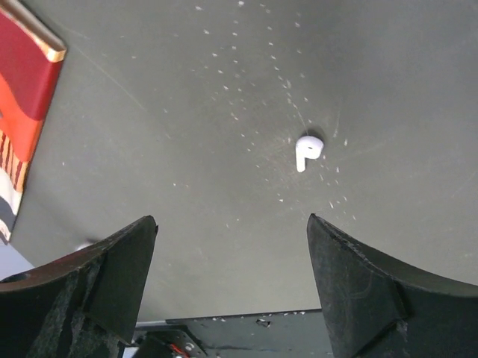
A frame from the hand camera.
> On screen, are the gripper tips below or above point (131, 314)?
Above
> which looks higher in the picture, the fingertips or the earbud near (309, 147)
The earbud near (309, 147)
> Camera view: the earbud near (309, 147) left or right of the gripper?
Right
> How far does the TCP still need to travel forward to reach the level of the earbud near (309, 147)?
0.065 m
